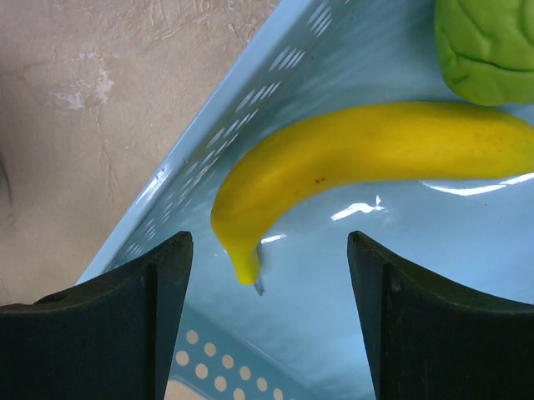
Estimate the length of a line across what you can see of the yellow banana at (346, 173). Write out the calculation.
Real span ≈ 13.2 cm
Edges: (213, 227), (503, 111)
Span in pixels = √((503 - 213)² + (227 - 111)²) = 312 px
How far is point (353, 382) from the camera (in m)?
0.235
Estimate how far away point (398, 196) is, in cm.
17.0
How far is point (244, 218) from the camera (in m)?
0.150
